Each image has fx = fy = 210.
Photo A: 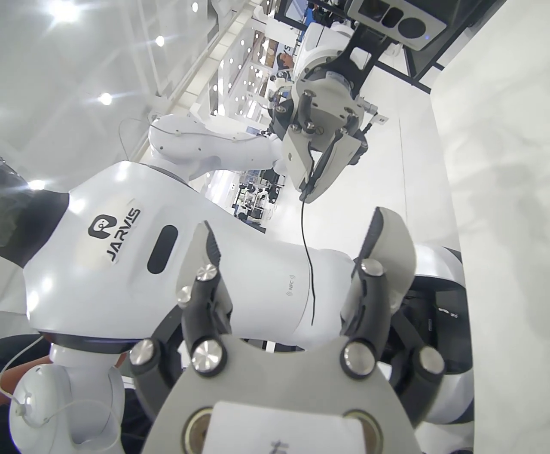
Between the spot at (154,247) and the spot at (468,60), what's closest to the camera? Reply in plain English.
The spot at (154,247) and the spot at (468,60) differ in depth, and the closer of them is the spot at (154,247).

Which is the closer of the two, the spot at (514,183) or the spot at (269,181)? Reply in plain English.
Between the spot at (514,183) and the spot at (269,181), the one that comes first in depth is the spot at (514,183).

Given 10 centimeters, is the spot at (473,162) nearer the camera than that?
No

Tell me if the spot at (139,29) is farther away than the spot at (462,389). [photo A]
Yes

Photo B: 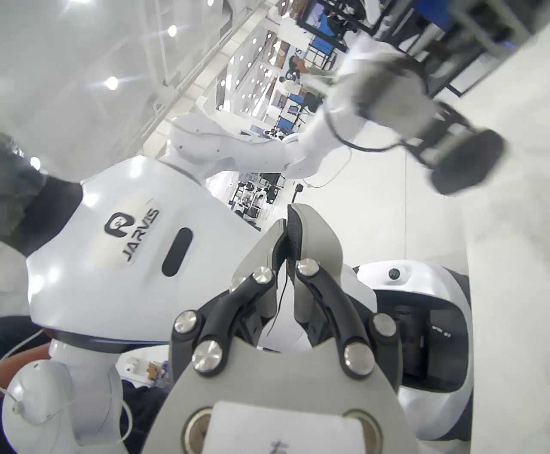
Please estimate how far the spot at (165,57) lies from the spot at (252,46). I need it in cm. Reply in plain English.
Measured point to point, the spot at (165,57) and the spot at (252,46) are 250.1 centimeters apart.

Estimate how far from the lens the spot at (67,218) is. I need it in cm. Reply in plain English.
The camera sees the spot at (67,218) at a depth of 24.6 centimeters.

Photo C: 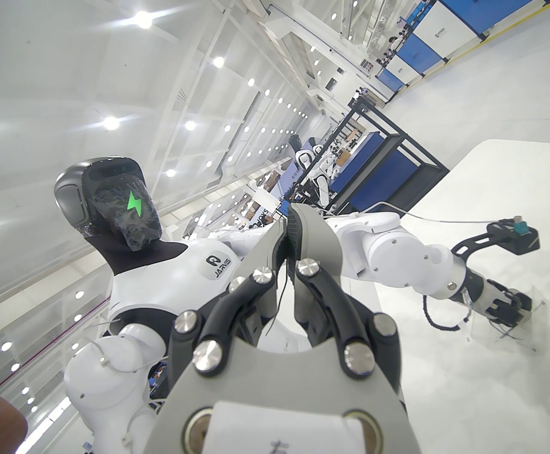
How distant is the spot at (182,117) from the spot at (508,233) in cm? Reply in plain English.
The distance from the spot at (508,233) to the spot at (182,117) is 523.7 centimeters.

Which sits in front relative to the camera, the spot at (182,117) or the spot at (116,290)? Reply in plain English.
Between the spot at (182,117) and the spot at (116,290), the one more in the foreground is the spot at (116,290).

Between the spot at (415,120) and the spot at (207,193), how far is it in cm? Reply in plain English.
Between the spot at (207,193) and the spot at (415,120), the distance is 563.2 centimeters.

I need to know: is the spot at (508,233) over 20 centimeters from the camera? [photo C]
Yes

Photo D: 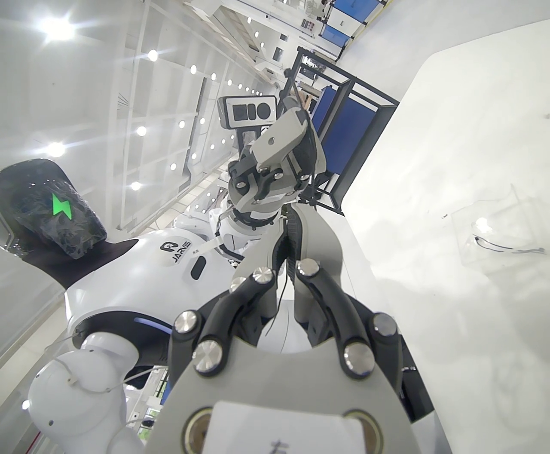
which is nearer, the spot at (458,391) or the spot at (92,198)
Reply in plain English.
Between the spot at (458,391) and the spot at (92,198), the one closer to the camera is the spot at (458,391).

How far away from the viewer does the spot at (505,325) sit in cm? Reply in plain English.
Seen from the camera, the spot at (505,325) lies at a depth of 24.1 centimeters.

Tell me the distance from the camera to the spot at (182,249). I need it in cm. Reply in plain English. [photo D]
The distance between the lens and the spot at (182,249) is 44.0 centimeters.

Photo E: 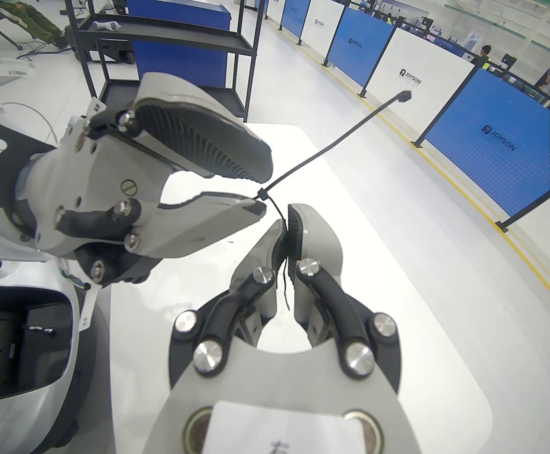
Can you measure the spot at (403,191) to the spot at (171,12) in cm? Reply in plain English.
The spot at (403,191) and the spot at (171,12) sit about 237.4 centimeters from each other.

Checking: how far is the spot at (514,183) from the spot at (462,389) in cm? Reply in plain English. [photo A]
In the real scene, the spot at (514,183) and the spot at (462,389) are separated by 54.9 centimeters, point to point.

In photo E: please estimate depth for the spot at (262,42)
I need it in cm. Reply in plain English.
The distance from the camera to the spot at (262,42) is 384.7 centimeters.

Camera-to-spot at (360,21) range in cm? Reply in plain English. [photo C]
From the lens, the spot at (360,21) is about 545.7 centimeters away.

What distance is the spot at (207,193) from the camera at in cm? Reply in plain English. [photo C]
The z-distance from the camera to the spot at (207,193) is 648.1 centimeters.

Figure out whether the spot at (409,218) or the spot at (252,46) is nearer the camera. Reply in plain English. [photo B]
Between the spot at (252,46) and the spot at (409,218), the one that comes first in depth is the spot at (409,218).

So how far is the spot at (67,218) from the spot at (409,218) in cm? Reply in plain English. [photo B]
Between the spot at (67,218) and the spot at (409,218), the distance is 159.0 centimeters.

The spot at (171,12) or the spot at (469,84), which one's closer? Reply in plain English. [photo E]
Measured from the camera, the closer of the spot at (469,84) and the spot at (171,12) is the spot at (171,12).

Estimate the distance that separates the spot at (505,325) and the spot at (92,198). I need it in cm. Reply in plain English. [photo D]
Measured point to point, the spot at (505,325) and the spot at (92,198) are 640.6 centimeters apart.

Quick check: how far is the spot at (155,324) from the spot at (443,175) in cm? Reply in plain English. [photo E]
From the spot at (155,324) to the spot at (443,175) it is 325.8 centimeters.

